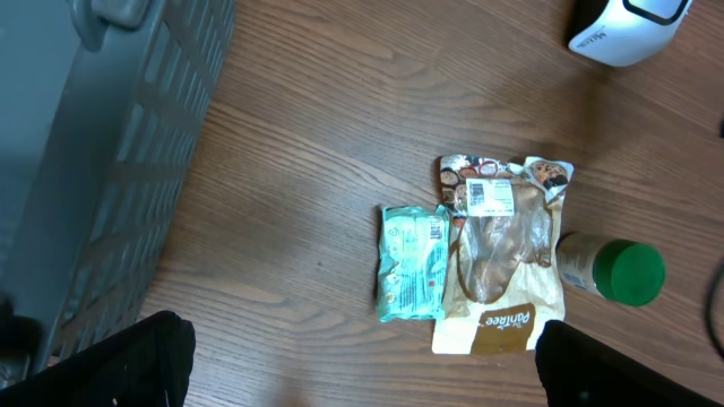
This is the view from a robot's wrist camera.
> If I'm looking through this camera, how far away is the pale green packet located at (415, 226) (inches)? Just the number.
15.0
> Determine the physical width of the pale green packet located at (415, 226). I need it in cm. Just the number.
6.9
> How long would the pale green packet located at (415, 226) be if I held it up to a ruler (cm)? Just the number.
11.5
